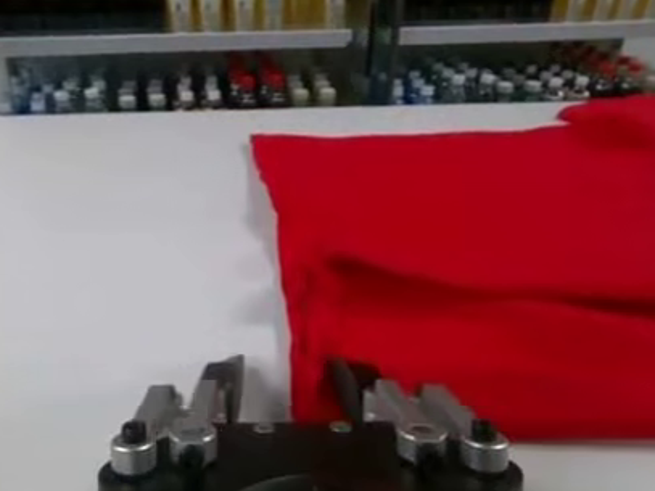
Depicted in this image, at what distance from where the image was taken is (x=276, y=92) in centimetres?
133.2

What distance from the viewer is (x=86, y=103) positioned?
122.8 centimetres

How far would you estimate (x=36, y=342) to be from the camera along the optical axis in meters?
0.241

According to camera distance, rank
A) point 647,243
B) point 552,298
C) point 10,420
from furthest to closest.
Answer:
point 647,243
point 552,298
point 10,420

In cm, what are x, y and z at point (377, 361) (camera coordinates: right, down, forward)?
(2.3, 5.6, 26.0)

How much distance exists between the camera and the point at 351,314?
276mm

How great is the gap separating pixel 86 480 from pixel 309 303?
133 millimetres

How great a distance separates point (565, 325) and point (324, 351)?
0.123 metres

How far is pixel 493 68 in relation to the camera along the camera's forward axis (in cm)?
162.3

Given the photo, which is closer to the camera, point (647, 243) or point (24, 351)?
point (24, 351)

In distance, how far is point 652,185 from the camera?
43.2 cm

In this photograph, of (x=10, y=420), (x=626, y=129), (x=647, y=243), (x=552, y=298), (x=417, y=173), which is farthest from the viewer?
(x=626, y=129)

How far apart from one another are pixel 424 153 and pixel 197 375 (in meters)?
0.296

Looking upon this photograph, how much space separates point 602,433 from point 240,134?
1.176ft

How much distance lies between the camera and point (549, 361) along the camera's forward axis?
25.7 cm

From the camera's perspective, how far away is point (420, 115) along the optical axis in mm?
545

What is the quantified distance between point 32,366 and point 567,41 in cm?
184.4

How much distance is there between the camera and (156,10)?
119.3 cm

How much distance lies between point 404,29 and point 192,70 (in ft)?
1.935

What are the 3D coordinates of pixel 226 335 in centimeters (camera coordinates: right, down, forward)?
(-5.0, 4.4, 25.8)

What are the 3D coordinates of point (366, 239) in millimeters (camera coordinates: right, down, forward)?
(23, -4, 333)

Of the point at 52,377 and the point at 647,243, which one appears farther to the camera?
the point at 647,243

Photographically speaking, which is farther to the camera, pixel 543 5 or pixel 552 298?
pixel 543 5
